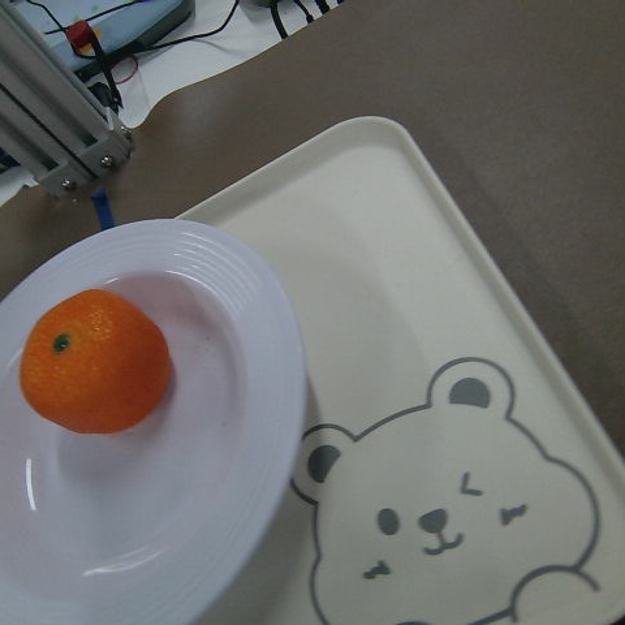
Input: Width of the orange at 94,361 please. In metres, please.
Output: 0.067 m.
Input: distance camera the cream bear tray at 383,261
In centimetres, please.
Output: 30.5 cm.
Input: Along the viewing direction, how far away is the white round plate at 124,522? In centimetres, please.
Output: 28.8 cm.
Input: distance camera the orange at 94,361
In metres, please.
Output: 0.264 m.
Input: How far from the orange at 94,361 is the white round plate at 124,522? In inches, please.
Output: 3.3 in.
